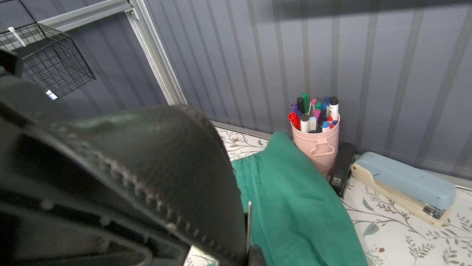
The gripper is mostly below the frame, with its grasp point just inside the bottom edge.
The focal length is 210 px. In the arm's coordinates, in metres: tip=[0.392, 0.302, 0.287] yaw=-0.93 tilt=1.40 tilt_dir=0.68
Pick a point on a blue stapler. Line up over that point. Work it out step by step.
Blue stapler: at (406, 186)
Spot straight below the gripper: (246, 257)
Gap right in the image ~ 0.220 m
Gap up in the image ~ 0.188 m
Image right, in the arm's axes = (cos(yaw), sin(yaw)) = (cos(-0.93), sin(-0.93)) = (0.598, -0.802)
Image up, in the arm's axes = (-sin(yaw), cos(yaw)) = (0.802, 0.598)
Move = gap right * image right + gap up * image up = 0.220 * (0.598, -0.802) + 0.188 * (0.802, 0.598) = (0.282, -0.064) m
Goal = tip + move = (0.392, 0.302) + (0.282, -0.064) = (0.674, 0.238) m
Length of the move = sqrt(0.282**2 + (-0.064)**2) = 0.289 m
Lined up before the move (within 0.02 m)? 0.289 >= 0.02, so no
